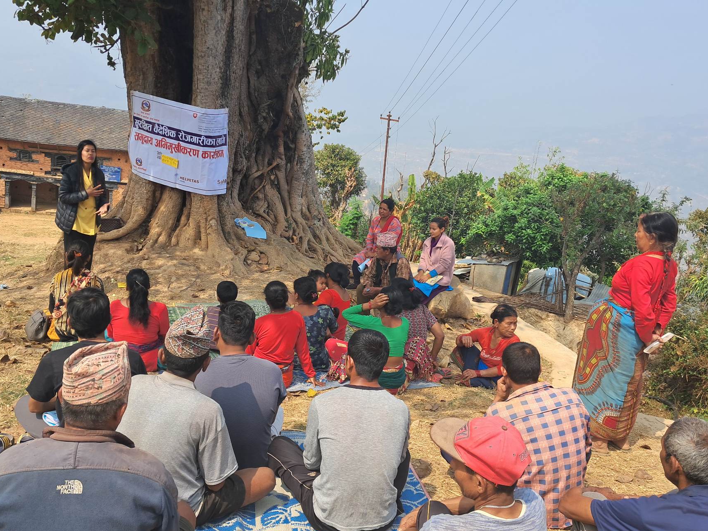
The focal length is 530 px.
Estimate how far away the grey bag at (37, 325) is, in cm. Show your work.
Edges: (37, 309), (37, 342)
True size ≈ 35.1 cm
Size in the image = 342 − 309 = 33 px
Distance from the camera = focal length × true size / size in the image = 530 × 35.1 / 33 = 563.7 cm
